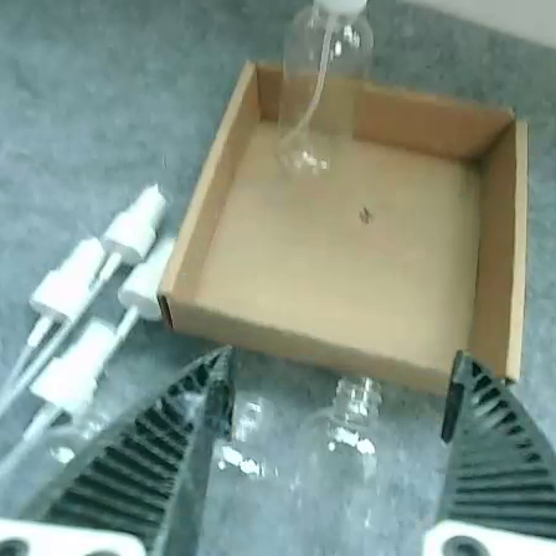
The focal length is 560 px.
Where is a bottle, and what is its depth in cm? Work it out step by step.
Pixel: (330, 35)
Edges: (283, 61), (368, 70)
Size in the image = √((368 - 283)² + (70 - 61)²) = 85 px
Actual size ≈ 4.1 cm
Depth = focal length · actual size / size in the image = 560 · 4.1 / 85 = 27.0 cm
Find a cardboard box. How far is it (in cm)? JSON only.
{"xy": [377, 267], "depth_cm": 29.4}
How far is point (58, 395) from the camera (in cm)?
23.4
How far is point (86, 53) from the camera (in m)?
0.35
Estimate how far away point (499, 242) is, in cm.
27.9
